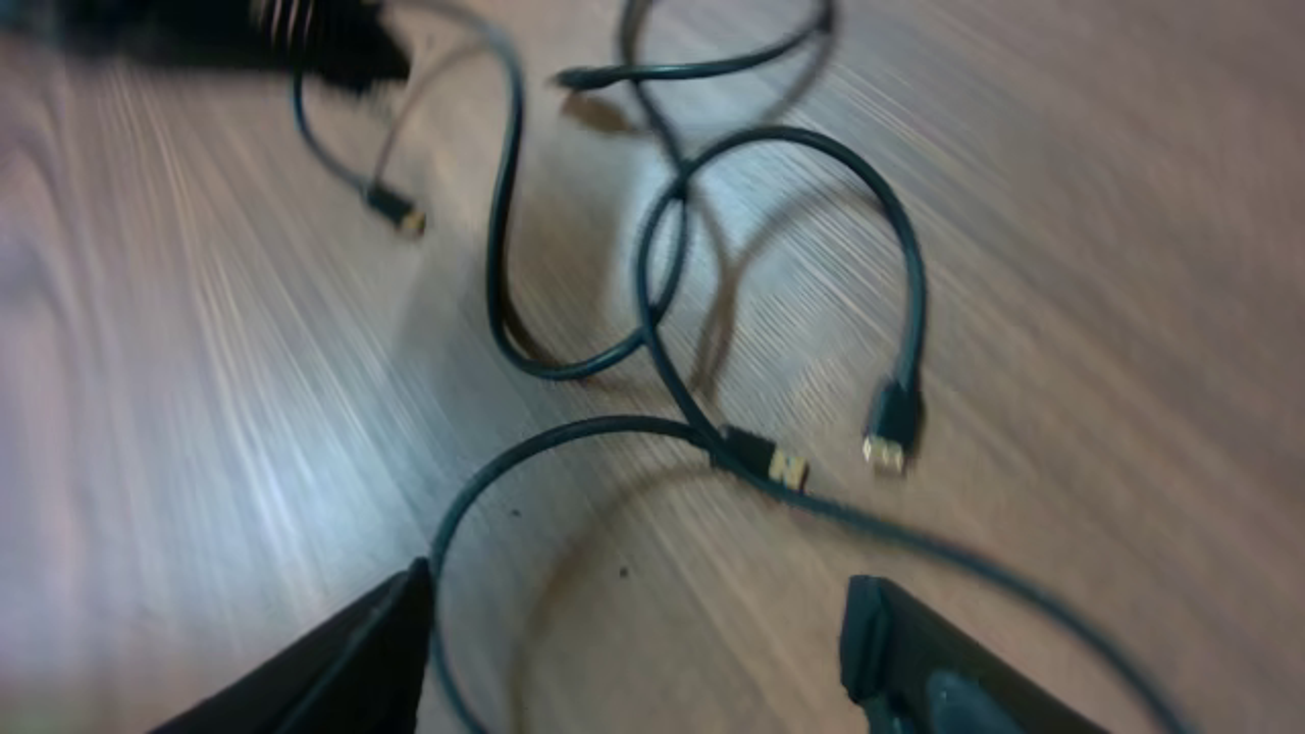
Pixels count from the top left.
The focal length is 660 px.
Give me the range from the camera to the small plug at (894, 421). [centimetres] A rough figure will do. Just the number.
22

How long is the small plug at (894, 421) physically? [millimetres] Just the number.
29

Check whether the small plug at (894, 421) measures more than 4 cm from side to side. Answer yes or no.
no

